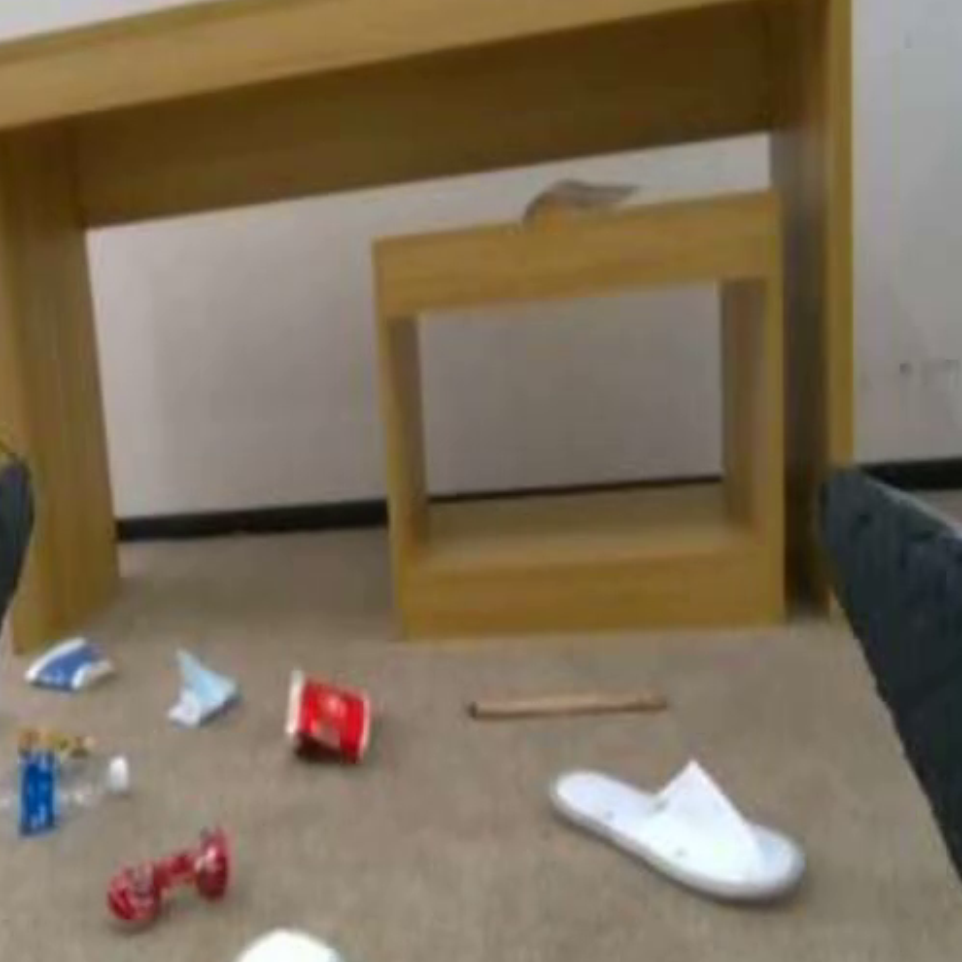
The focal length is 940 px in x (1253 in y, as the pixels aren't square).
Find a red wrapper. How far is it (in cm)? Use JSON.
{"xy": [331, 720], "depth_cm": 116.0}
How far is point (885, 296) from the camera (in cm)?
187.5
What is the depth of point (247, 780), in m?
1.16
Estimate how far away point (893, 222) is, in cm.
185.4
